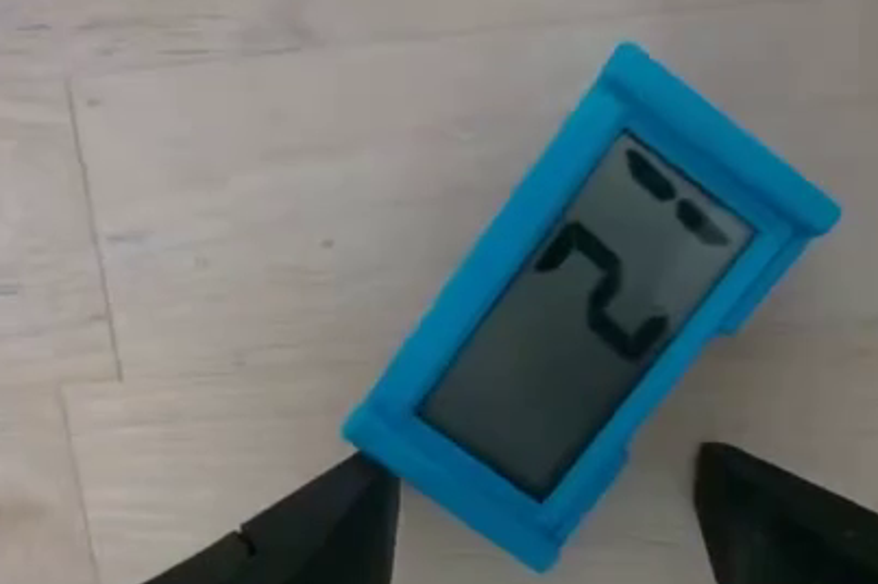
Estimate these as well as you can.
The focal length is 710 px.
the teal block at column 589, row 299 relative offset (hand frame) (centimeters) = 0.3 to the right, 3.1 up and 1.3 back
